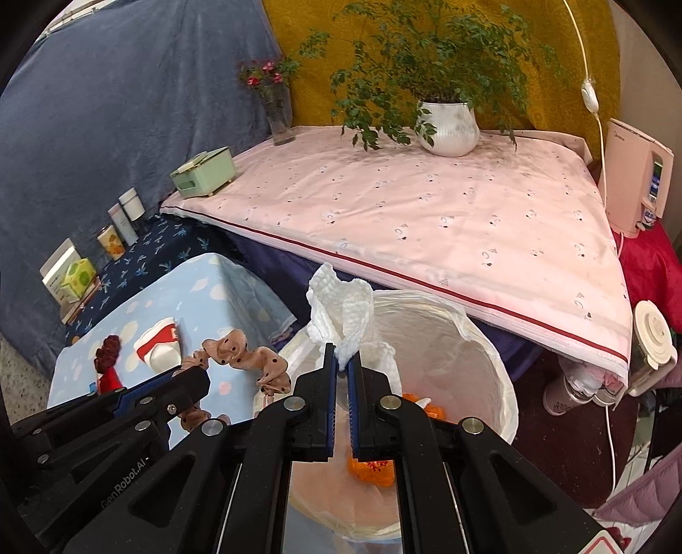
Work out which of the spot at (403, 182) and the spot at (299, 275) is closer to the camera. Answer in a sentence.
Comparing how far the spot at (403, 182) and the spot at (299, 275) are from the camera, the nearer is the spot at (403, 182).

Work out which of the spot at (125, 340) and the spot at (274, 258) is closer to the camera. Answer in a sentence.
Comparing how far the spot at (125, 340) and the spot at (274, 258) are from the camera, the nearer is the spot at (125, 340).

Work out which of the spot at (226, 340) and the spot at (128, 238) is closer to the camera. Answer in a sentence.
Comparing how far the spot at (226, 340) and the spot at (128, 238) are from the camera, the nearer is the spot at (226, 340).

